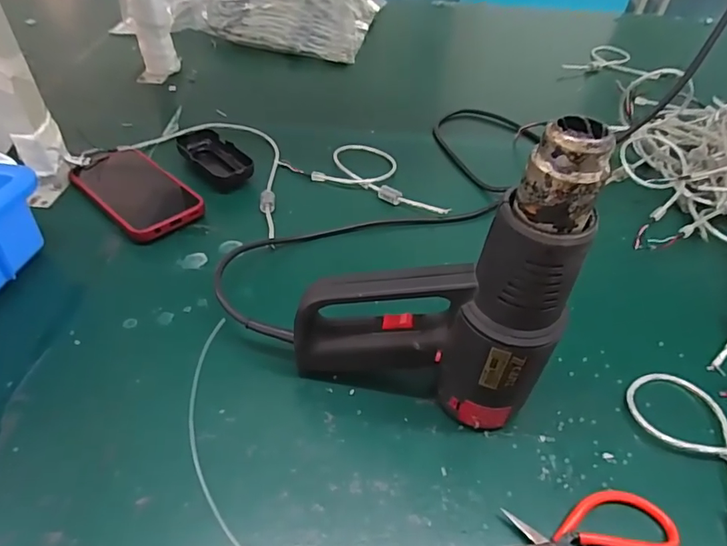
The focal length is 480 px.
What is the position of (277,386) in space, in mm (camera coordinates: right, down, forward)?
(-68, 90, 382)

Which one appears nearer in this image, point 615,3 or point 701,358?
point 701,358

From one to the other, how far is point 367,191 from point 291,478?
0.34m

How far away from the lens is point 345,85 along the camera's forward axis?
2.609ft

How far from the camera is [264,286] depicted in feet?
1.51

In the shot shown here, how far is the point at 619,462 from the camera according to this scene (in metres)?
0.35

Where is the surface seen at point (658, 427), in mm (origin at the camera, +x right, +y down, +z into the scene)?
(228, 119, 371)

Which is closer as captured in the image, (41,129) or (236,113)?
(41,129)

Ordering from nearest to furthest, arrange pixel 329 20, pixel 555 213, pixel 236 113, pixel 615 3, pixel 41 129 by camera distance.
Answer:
pixel 555 213 < pixel 41 129 < pixel 236 113 < pixel 329 20 < pixel 615 3

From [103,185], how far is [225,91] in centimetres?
25.7

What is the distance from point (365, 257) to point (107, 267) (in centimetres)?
25.6

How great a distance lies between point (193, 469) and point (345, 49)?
28.46 inches

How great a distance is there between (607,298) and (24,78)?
608mm

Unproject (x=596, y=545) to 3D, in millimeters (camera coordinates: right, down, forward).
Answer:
(149, 174, 306)

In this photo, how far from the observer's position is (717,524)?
328 mm

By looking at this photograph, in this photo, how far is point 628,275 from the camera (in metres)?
0.49

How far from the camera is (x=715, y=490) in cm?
34.3

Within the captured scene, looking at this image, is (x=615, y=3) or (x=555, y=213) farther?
(x=615, y=3)

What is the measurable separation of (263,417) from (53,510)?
0.14 m

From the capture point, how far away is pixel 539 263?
10.08 inches

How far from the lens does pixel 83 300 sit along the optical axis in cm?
43.7

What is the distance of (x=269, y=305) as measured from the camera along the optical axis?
44.3 centimetres

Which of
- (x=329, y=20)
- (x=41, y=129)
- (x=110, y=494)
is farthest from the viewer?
(x=329, y=20)
